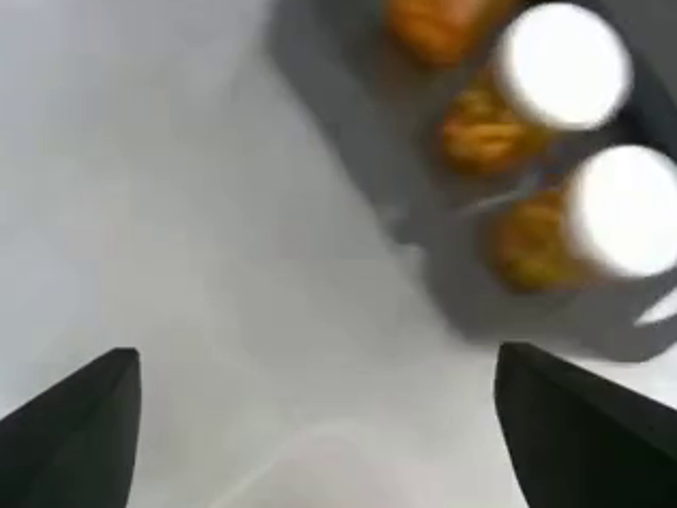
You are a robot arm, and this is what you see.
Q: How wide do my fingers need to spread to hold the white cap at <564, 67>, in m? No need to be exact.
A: To grasp the white cap at <564, 67>, the gripper must open about 0.05 m.
